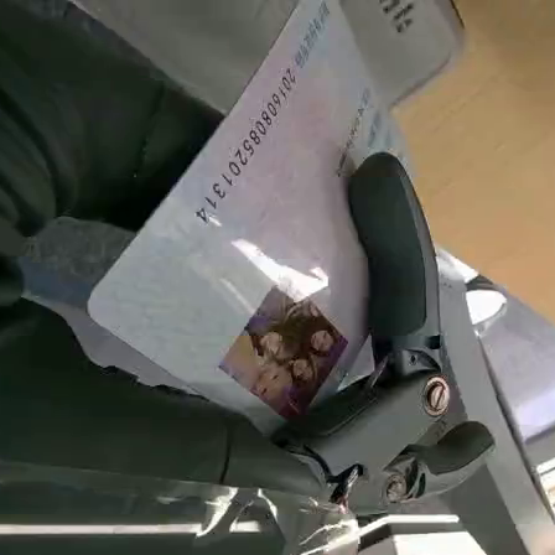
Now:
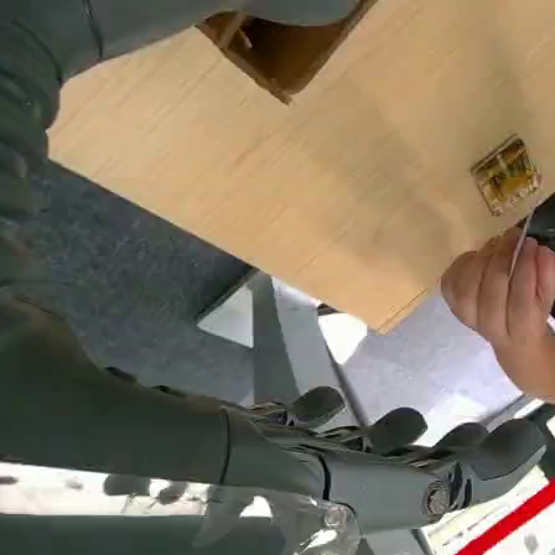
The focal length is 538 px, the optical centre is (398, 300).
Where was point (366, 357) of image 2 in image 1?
[498, 331]
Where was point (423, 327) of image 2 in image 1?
out of view
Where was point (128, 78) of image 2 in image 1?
[518, 147]
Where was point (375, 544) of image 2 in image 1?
[528, 538]
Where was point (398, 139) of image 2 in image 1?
out of view
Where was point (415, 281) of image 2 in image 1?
out of view
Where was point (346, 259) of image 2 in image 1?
out of view
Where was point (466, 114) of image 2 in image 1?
out of view
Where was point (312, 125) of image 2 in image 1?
out of view
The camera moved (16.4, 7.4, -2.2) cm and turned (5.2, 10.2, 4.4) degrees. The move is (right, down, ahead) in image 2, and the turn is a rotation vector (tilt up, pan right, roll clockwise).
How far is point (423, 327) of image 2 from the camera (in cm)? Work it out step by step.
Match in image 1: out of view, so can't triangulate
Depth ~ 223.7 cm
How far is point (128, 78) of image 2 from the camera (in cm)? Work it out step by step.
Match in image 1: (518, 147)
Lens distortion: small
Without the rotation = (518, 147) rotated by (-5.2, -10.2, -4.4) degrees = (409, 197)
Shift in x = 409 - 128 = 281 px
Pixels from centre = 409 - 398 = 11 px
Depth = (focal length * move right - pixels from centre * move ahead) / shift = (538 * 16.4 - 11 * (-2.2)) / 281 = (8823.2 - (-24.2)) / 281 = 8847.4 / 281 = 31.5 cm
